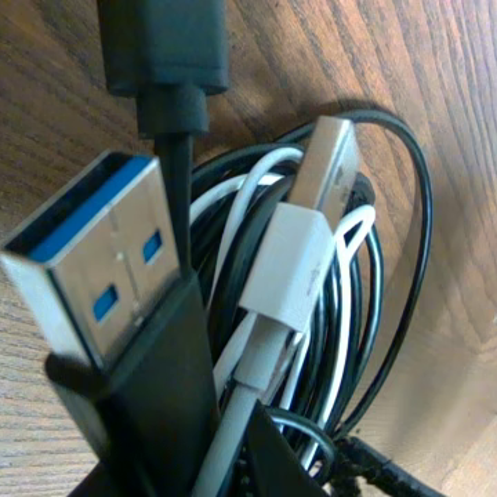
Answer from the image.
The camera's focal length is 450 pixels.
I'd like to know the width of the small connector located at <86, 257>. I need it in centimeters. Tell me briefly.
About 2.0 cm across.
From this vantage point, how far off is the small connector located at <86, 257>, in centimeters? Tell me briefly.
About 4.6 cm from the camera.
